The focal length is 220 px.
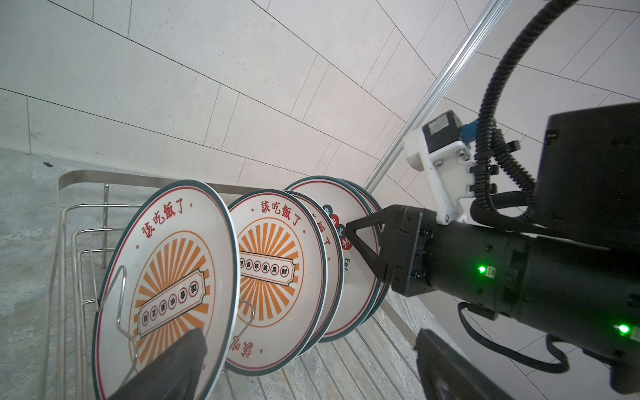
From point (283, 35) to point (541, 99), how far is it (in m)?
0.60

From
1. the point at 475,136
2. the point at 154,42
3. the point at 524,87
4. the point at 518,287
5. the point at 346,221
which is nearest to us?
the point at 518,287

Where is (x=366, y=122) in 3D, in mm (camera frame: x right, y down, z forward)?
(166, -244, 645)

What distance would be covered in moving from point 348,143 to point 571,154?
577mm

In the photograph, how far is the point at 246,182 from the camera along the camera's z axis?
578mm

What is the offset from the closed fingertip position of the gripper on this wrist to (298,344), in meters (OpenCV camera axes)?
(-0.008, 0.057, 0.102)

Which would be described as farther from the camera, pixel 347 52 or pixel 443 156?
pixel 347 52

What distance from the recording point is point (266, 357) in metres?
0.21

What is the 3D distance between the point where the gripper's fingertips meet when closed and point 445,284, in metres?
0.14

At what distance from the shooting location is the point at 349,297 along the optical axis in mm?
263

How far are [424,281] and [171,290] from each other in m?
0.21

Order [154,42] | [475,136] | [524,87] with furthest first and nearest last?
1. [524,87]
2. [154,42]
3. [475,136]

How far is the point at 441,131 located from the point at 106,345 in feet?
1.11

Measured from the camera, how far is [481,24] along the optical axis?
0.59 m

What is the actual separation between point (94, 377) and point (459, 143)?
1.157ft

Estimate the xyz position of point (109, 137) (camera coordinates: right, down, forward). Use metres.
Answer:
(-0.347, -0.124, 0.389)

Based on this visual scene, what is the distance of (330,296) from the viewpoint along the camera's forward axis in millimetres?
219

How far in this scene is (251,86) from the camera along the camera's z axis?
44.7cm

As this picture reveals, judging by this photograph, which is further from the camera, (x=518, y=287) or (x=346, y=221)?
(x=346, y=221)

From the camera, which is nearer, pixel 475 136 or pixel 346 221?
pixel 475 136

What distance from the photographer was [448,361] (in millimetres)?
74

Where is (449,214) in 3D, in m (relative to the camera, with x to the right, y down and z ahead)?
(0.121, 0.001, 0.191)

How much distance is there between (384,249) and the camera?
0.20 metres

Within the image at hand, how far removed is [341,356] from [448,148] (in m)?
0.30

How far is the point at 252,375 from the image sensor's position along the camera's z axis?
20.9 cm

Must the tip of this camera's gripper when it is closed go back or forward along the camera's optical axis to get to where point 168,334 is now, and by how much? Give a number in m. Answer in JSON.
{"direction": "forward", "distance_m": 0.078}

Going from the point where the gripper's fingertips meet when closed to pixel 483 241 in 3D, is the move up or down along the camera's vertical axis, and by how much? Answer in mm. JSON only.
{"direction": "up", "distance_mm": 32}
